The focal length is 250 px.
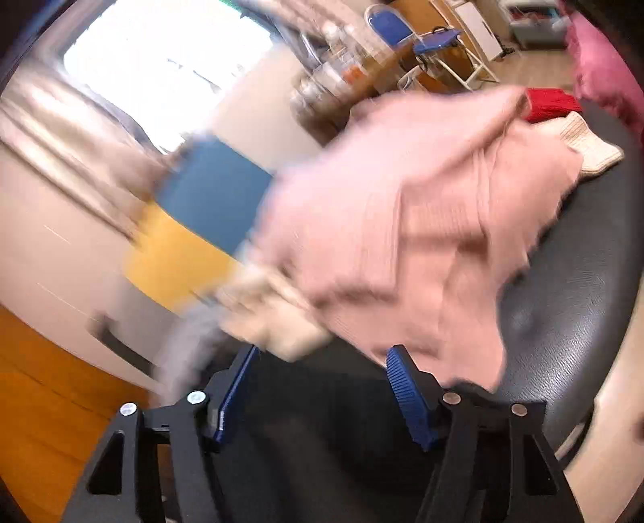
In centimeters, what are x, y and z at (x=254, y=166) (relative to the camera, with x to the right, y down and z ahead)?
(-26.8, -46.7, 90.1)

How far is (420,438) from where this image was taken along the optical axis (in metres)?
0.07

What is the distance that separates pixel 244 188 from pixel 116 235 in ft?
2.58

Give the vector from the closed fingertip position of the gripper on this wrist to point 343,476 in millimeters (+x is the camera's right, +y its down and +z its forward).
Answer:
(20, 155, 61)

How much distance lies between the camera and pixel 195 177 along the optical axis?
0.88m

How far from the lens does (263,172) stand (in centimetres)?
91.2

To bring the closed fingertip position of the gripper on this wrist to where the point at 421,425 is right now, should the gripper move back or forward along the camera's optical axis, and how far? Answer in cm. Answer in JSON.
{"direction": "back", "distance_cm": 6.1}

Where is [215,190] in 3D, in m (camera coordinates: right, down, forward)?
(-0.431, -0.376, 0.900)

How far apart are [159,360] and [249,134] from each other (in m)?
1.29

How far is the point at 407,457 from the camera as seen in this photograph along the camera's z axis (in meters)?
0.16

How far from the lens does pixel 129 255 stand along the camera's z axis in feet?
3.40

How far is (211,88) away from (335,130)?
748 millimetres

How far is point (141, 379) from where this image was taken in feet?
4.42

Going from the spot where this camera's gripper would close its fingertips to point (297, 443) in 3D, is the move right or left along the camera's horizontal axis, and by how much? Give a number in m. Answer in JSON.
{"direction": "left", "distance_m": 0.029}

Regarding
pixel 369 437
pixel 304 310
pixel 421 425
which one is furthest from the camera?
pixel 304 310

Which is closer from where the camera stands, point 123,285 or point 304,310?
point 304,310

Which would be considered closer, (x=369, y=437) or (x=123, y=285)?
(x=369, y=437)

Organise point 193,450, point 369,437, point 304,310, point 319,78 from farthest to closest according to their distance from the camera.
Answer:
1. point 319,78
2. point 304,310
3. point 369,437
4. point 193,450

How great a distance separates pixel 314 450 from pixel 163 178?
3.624 feet

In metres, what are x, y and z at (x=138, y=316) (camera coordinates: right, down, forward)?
(-0.937, 0.174, 1.016)

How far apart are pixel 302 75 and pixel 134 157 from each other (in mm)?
928

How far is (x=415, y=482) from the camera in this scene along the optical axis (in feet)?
0.47

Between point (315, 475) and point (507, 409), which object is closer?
point (507, 409)

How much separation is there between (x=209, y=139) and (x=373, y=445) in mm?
1133

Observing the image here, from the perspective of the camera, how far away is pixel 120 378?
121.1 centimetres

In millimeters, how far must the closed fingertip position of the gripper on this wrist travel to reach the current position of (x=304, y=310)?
217

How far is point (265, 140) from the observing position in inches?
42.62
